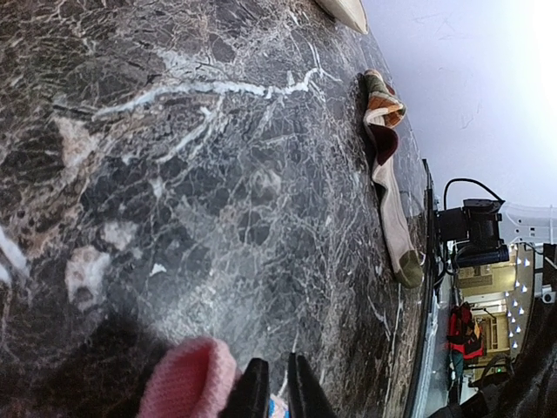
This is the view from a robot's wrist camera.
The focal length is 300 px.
**Distance between end-effector fingertips and the tan sock at (387, 186) (metres)?**
approx 0.21 m

**Is the pink cuff at (187, 379) located at the right of the gripper, in this picture?**
no

